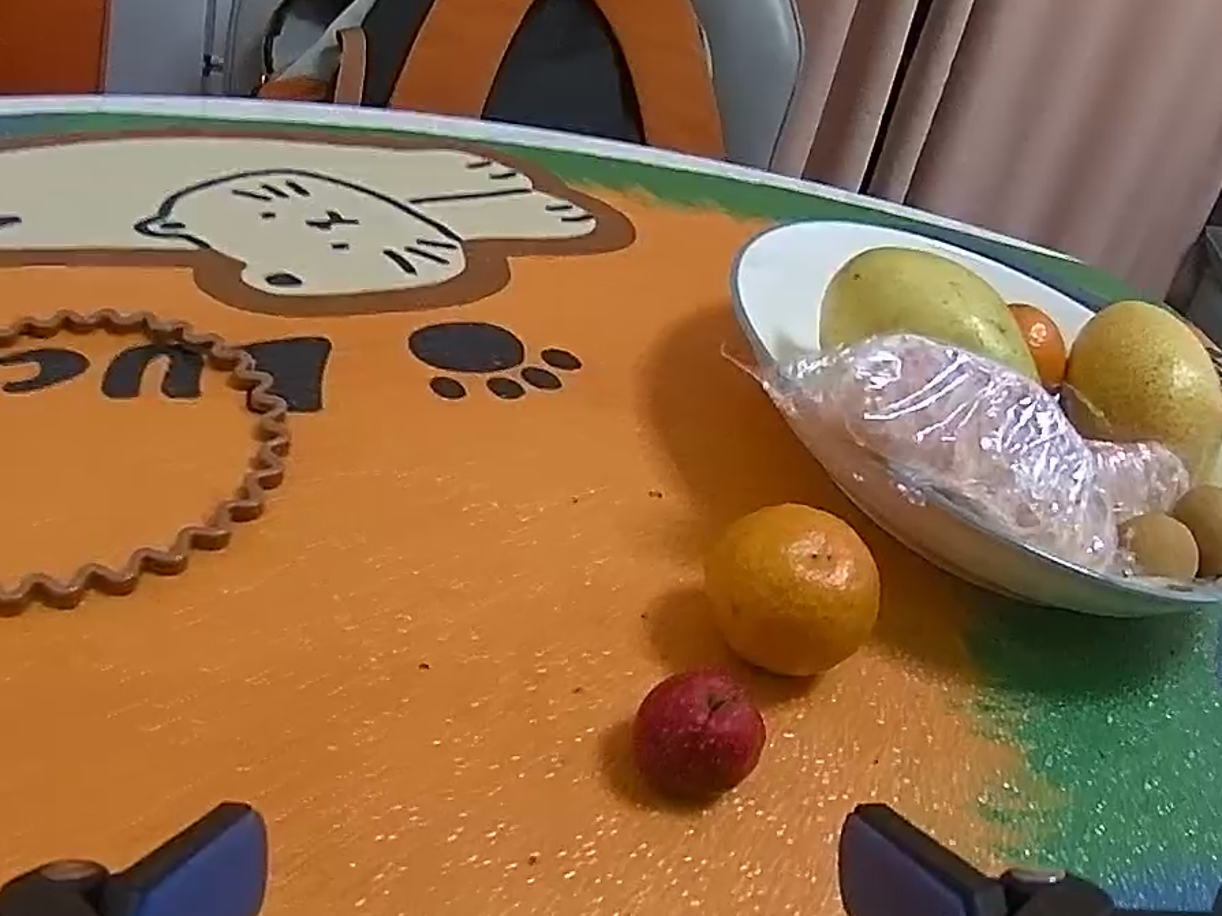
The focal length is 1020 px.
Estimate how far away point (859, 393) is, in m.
0.231
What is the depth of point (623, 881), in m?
0.187
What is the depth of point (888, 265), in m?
0.285
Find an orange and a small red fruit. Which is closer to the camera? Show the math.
Orange: pixel (791, 580), depth ~ 21.4 cm
Small red fruit: pixel (701, 735), depth ~ 19.4 cm
Depths: 19.4 < 21.4
Closer to the camera: small red fruit
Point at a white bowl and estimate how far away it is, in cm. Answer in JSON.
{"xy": [784, 272], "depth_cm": 32.8}
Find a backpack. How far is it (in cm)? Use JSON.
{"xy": [496, 32], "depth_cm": 67.6}
